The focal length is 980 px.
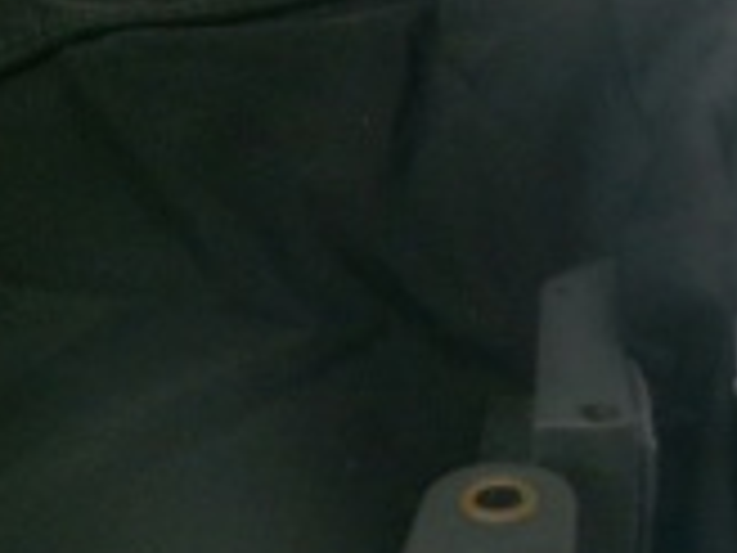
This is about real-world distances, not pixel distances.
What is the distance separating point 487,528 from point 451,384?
66 millimetres

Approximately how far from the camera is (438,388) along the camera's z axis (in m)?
0.131

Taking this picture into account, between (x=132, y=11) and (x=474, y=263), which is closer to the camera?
(x=474, y=263)

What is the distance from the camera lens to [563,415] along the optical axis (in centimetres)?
7.4

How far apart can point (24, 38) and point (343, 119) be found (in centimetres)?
6.1

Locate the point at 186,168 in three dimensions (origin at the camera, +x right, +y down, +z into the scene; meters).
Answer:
(-0.026, -0.016, 0.154)

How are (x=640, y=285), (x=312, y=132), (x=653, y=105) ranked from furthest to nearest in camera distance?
(x=312, y=132), (x=653, y=105), (x=640, y=285)

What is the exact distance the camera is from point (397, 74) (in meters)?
0.152

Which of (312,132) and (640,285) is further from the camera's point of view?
(312,132)

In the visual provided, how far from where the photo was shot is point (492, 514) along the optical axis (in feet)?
0.218

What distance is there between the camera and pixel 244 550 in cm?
11.8

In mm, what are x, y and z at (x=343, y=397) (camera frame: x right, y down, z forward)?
(-3, 16, 134)

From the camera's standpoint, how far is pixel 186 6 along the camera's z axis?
0.170 metres

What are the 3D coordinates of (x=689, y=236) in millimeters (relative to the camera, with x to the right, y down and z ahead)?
(31, -4, 92)

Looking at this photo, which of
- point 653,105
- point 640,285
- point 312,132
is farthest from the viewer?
point 312,132

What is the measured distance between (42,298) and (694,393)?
10.0 cm

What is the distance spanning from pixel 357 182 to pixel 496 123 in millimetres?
22

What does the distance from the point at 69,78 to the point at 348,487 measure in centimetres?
8.4

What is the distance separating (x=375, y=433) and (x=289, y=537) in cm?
1.8

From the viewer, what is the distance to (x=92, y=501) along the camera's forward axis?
0.426ft

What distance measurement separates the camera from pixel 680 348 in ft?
0.282

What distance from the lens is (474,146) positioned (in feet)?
0.443

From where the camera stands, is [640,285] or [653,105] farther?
[653,105]
